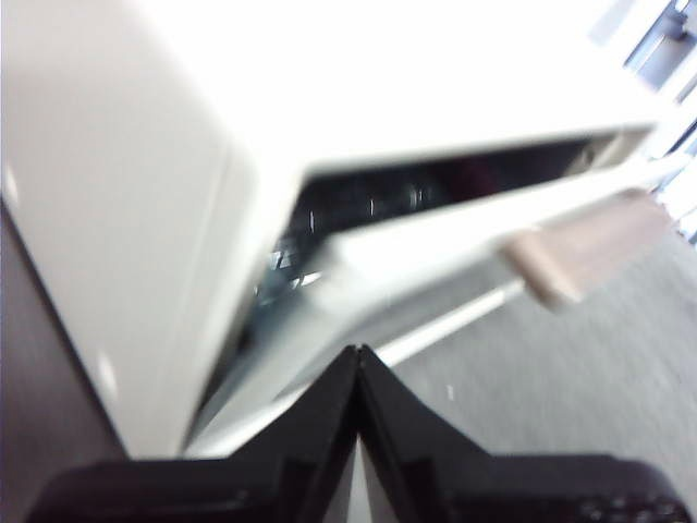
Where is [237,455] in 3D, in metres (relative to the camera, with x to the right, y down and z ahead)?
(-0.019, 0.031, 0.078)

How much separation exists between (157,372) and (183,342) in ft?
0.10

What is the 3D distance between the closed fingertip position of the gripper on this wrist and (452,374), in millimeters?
270

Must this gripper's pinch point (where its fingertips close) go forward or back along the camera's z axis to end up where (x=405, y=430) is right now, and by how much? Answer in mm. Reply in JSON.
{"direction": "back", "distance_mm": 37}

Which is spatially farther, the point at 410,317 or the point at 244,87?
the point at 410,317

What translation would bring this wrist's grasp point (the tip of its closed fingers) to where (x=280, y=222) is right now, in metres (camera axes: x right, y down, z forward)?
(-0.020, -0.040, 0.002)

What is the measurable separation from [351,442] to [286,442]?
30mm

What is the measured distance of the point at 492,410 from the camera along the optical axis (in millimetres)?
367

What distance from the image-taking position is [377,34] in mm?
202

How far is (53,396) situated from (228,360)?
15.1 cm

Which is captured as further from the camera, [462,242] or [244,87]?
[462,242]

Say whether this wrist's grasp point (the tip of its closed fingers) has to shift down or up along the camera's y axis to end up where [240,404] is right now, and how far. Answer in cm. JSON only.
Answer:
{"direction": "down", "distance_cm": 2.6}

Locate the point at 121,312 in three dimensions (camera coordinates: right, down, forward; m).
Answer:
(-0.088, 0.019, 0.186)

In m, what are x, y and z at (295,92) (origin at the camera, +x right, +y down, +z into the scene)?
(-0.017, -0.047, 0.136)

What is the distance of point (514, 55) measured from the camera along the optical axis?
0.27 m

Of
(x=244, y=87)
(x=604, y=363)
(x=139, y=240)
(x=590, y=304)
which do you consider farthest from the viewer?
(x=590, y=304)

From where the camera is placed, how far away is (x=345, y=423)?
0.330ft

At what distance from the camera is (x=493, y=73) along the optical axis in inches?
9.05

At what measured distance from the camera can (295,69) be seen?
5.72 inches

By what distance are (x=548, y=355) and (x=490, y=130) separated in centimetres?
31.7

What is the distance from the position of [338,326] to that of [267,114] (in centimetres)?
6.3

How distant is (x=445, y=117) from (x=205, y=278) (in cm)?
9.6

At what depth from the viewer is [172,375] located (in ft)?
0.55

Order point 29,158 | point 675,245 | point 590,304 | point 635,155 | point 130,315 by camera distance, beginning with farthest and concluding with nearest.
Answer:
point 675,245
point 590,304
point 635,155
point 29,158
point 130,315

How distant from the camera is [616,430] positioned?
40.5cm

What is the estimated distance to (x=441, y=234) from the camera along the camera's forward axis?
0.16 m

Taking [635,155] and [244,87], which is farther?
[635,155]
